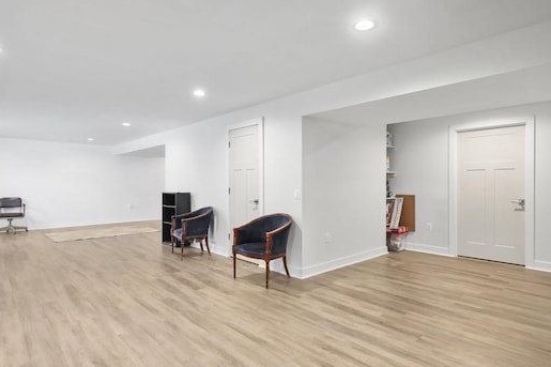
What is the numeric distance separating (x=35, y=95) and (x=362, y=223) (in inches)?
202

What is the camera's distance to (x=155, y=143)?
771cm

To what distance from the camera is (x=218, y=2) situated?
2.14 meters

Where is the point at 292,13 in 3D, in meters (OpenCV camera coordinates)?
(0.12, -1.23, 2.28)

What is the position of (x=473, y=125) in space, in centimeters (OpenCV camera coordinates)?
(321, -93, 510)

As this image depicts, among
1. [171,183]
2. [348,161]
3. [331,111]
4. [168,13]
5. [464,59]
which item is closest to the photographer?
[168,13]

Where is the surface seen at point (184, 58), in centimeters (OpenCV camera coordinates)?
(-90, -123, 311)

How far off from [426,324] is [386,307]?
447 mm

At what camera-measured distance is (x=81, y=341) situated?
8.36 feet

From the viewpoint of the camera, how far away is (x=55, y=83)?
3872 mm

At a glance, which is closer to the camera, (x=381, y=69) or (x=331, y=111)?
(x=381, y=69)

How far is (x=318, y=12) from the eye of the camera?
2.26 metres

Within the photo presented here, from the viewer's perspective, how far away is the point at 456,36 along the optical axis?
2607 mm

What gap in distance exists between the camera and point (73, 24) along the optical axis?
7.94ft

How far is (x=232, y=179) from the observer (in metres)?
5.39

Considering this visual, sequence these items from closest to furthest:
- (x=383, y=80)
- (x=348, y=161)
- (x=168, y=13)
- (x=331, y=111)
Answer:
(x=168, y=13)
(x=383, y=80)
(x=331, y=111)
(x=348, y=161)

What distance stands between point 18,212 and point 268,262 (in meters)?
8.53

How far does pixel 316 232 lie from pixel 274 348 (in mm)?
2114

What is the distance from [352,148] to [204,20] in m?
3.18

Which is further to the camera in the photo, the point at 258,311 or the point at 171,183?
the point at 171,183

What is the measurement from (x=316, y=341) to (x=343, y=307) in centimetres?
78

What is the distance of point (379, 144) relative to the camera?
5442mm

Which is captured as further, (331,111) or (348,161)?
(348,161)
